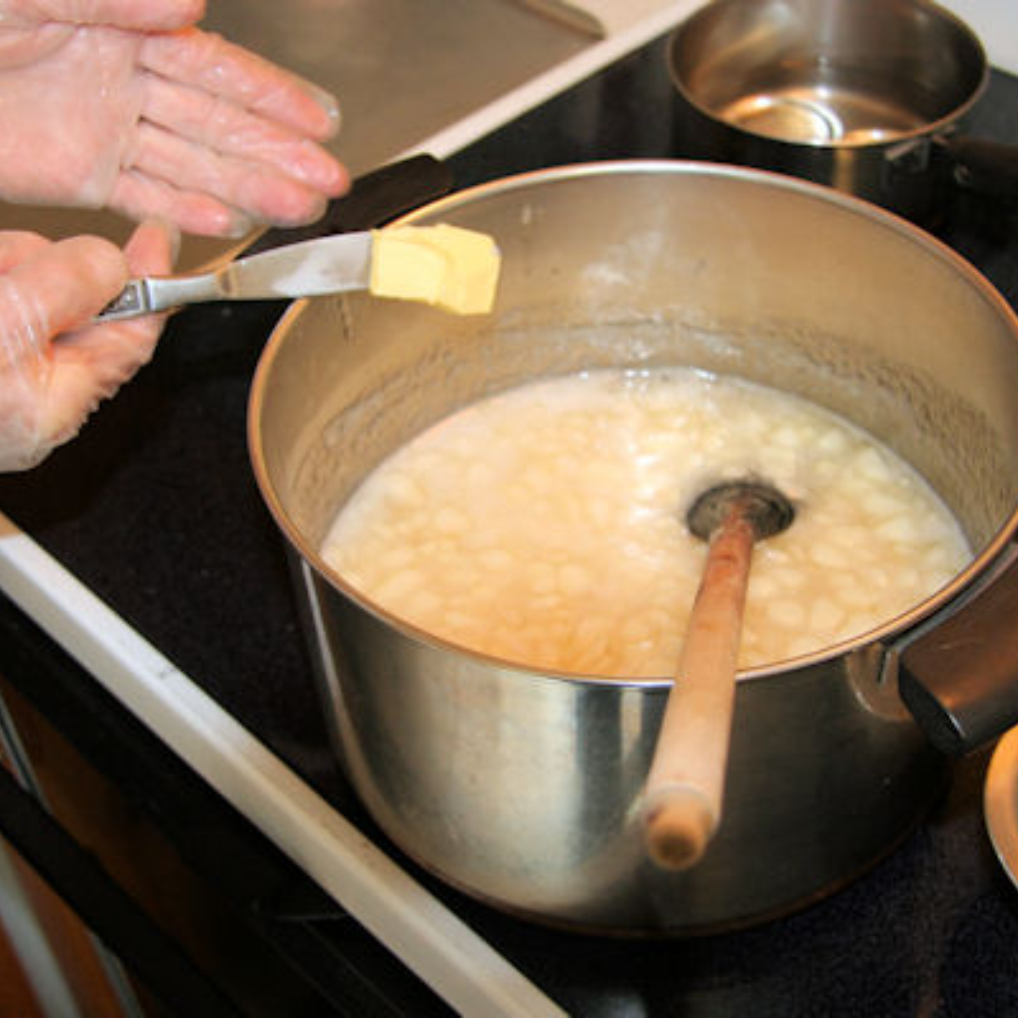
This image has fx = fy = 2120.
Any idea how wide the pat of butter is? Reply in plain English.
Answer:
The breadth of the pat of butter is about 2.7 cm.
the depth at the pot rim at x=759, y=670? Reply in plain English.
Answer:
By my estimate, the pot rim at x=759, y=670 is 60.7 cm from the camera.
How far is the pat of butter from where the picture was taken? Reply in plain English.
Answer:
The estimated depth of the pat of butter from the camera is 74.1 cm.
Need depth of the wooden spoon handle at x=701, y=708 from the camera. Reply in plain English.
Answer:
Seen from the camera, the wooden spoon handle at x=701, y=708 lies at a depth of 58.4 cm.
